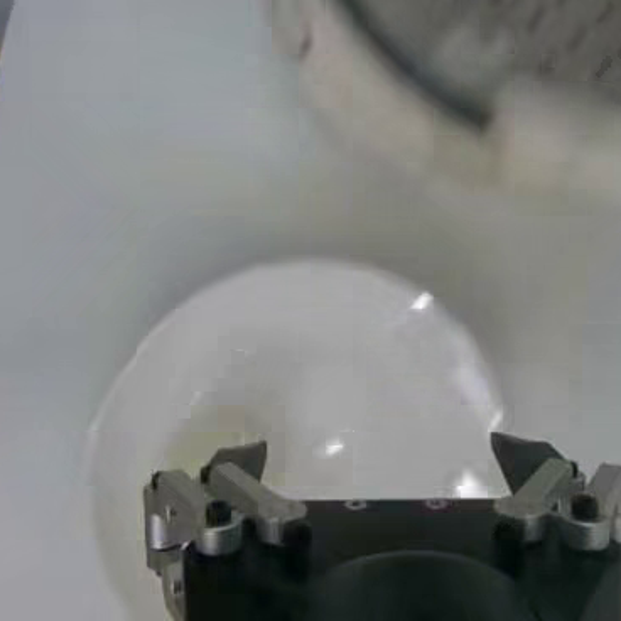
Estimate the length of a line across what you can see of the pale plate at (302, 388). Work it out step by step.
True span ≈ 28.8 cm
Edges: (89, 440), (483, 360)
Apparent span = √((483 − 89)² + (440 − 360)²) = 402 px
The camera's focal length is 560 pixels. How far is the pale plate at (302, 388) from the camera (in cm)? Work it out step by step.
Depth = focal length × true span ÷ apparent span = 560 × 28.8 ÷ 402 = 40.1 cm
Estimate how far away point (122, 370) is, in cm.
38.6
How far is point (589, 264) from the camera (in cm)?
48.3
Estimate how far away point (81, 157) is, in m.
0.372
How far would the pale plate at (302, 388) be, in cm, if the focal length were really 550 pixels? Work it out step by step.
Depth = focal length × true span ÷ apparent span = 550 × 28.8 ÷ 402 = 39.4 cm
